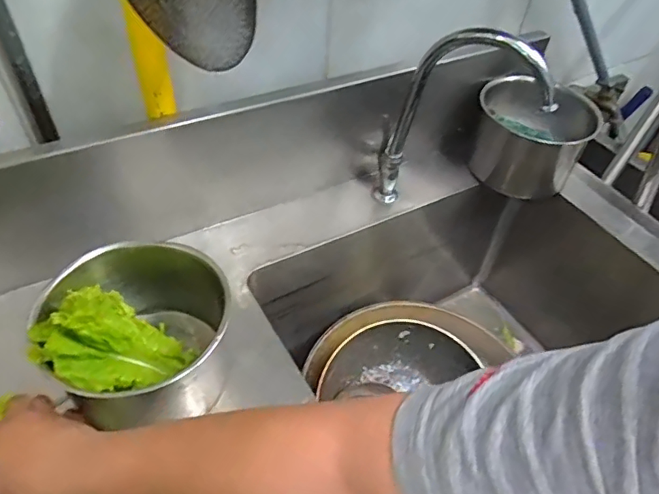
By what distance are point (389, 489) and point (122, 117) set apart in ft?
1.674

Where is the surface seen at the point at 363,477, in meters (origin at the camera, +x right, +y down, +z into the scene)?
(0.020, 0.132, 0.297)

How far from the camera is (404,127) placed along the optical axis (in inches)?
26.77

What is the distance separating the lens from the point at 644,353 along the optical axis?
0.233 m

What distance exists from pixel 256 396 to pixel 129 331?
17.6 cm

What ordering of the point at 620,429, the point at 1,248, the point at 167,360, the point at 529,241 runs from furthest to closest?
1. the point at 529,241
2. the point at 1,248
3. the point at 167,360
4. the point at 620,429

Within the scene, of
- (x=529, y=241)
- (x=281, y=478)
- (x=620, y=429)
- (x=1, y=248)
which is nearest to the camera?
(x=620, y=429)

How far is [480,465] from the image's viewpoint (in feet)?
0.837

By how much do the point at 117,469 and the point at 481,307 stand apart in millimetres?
817

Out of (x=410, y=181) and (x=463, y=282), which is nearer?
(x=410, y=181)

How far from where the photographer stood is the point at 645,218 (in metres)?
0.763

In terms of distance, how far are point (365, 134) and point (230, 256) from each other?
11.07 inches

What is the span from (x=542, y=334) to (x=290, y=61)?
0.677 metres

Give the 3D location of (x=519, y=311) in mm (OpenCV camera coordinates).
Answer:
(371, 127, 1015)

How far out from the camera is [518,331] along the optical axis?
39.33 inches

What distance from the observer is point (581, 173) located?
82.2 centimetres

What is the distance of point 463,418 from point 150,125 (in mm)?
504

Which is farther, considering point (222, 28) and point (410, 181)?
point (410, 181)

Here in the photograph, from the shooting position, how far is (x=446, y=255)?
1050 millimetres

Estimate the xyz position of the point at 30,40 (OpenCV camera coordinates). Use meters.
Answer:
(-0.297, -0.205, 0.515)

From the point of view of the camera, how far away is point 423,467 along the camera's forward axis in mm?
272

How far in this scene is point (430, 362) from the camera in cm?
84.8

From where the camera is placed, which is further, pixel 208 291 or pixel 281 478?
pixel 208 291
